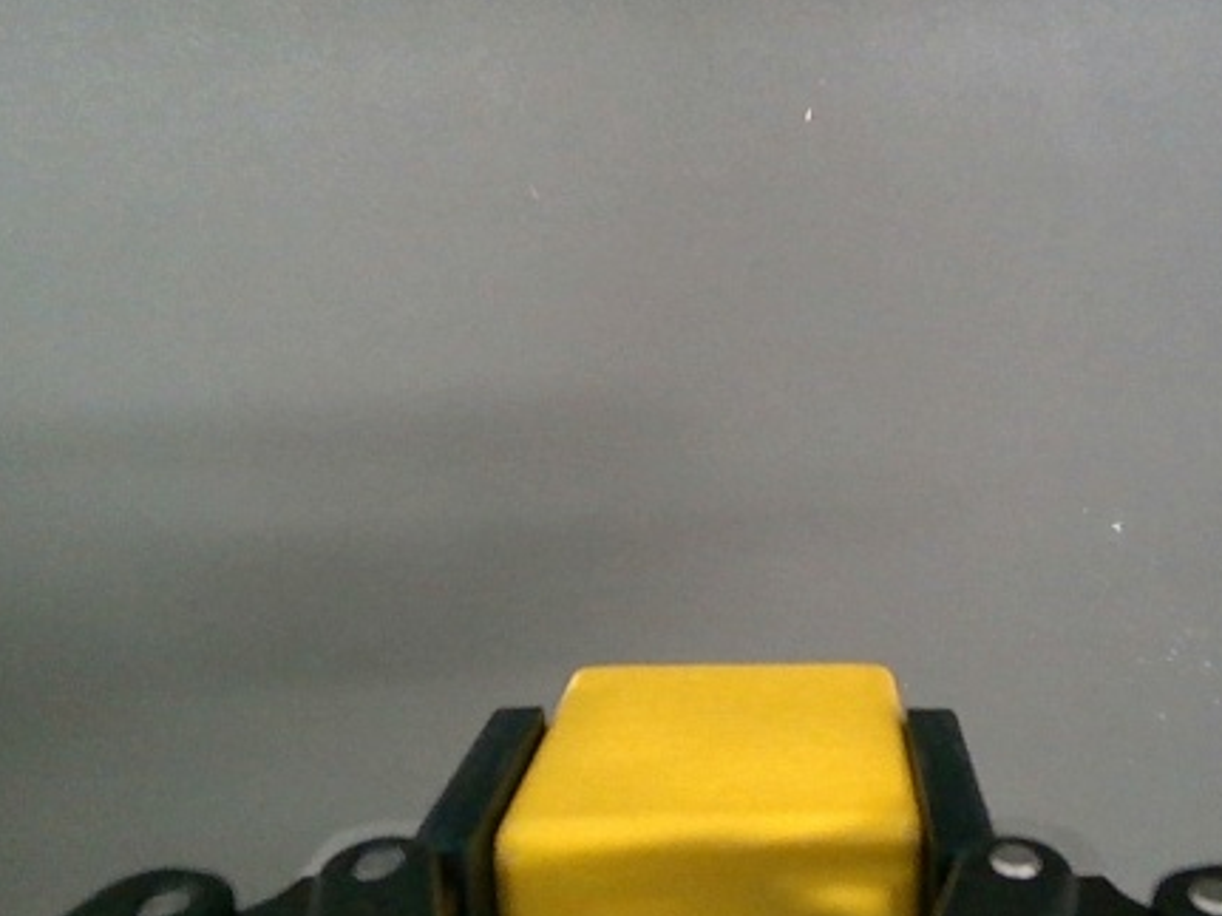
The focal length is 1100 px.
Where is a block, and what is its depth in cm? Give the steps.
Pixel: (713, 829)
Edge pixels: (497, 866), (917, 866)
Span in pixels = 917 − 497 = 420 px
Physical span ≈ 4.6 cm
Distance = focal length × physical span / span in pixels = 1100 × 4.6 / 420 = 12.0 cm
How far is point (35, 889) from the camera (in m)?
0.56
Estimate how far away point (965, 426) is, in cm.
49.7
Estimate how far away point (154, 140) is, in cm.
46.7
